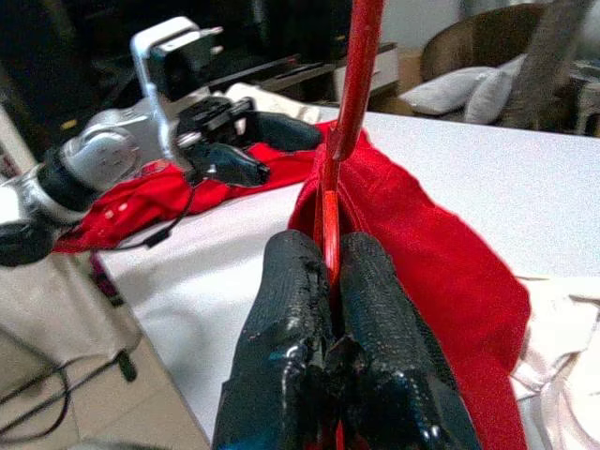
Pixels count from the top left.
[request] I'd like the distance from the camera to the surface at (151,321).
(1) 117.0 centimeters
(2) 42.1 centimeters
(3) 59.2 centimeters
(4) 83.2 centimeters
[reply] 2
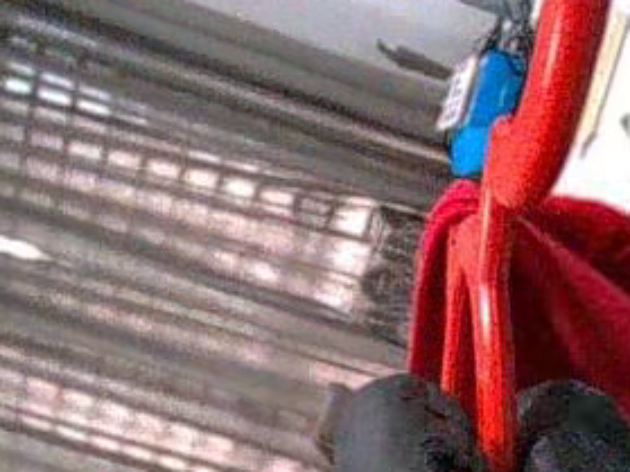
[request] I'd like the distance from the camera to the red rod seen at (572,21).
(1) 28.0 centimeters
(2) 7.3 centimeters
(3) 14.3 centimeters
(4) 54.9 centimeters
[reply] 2
